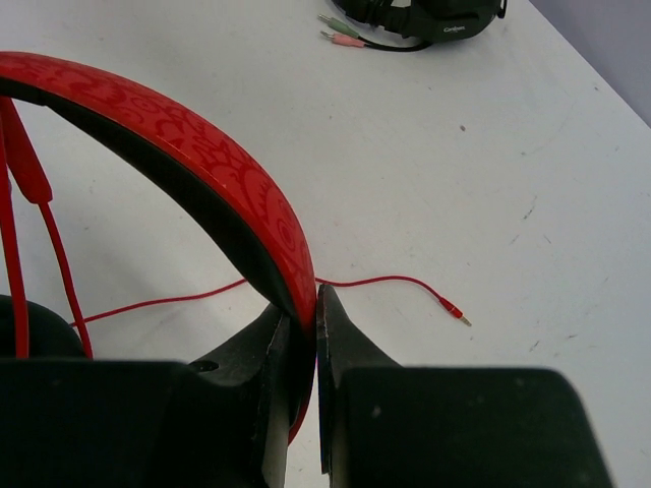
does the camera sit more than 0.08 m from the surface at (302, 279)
yes
